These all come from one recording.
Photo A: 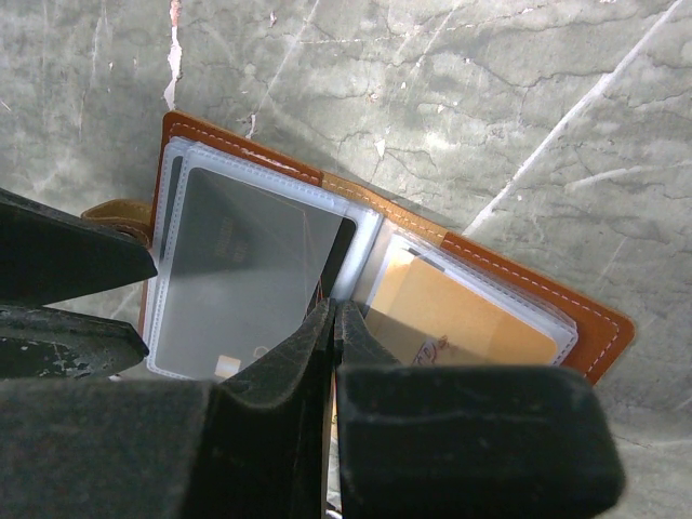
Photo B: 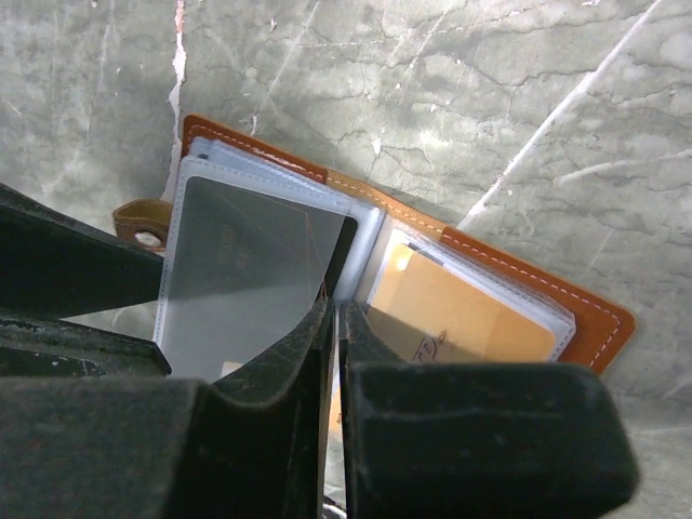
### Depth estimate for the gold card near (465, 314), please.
12.5 centimeters.

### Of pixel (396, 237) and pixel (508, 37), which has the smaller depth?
Pixel (508, 37).

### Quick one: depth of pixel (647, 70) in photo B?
10.2 centimeters.

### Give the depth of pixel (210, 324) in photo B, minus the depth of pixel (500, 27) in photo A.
4.3 centimeters.

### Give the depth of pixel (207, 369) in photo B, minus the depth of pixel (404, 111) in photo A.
3.6 centimeters.

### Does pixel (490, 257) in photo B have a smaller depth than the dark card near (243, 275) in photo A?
Yes.

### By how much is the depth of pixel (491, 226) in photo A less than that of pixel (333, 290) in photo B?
2.2 centimeters.

